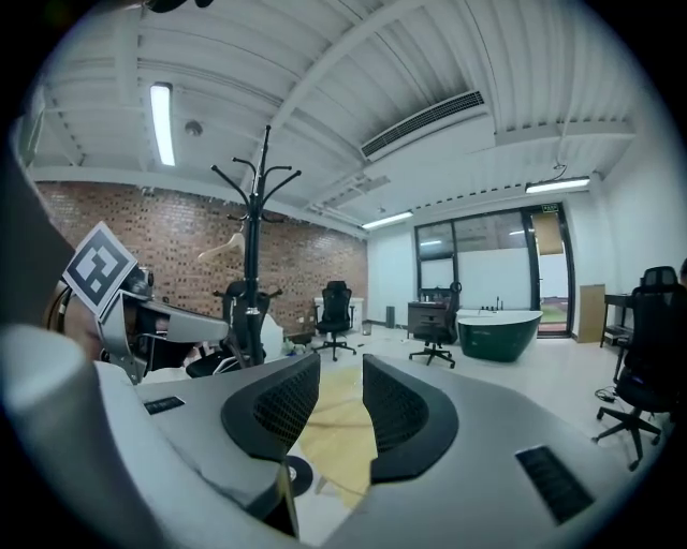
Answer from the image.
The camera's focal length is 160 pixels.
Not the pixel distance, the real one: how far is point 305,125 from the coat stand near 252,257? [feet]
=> Best guess: 8.9 feet.
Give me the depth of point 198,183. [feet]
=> Its depth is about 9.5 feet.
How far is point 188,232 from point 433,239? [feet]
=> I'd say 23.6 feet.
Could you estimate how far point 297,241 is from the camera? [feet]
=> 15.4 feet from the camera.
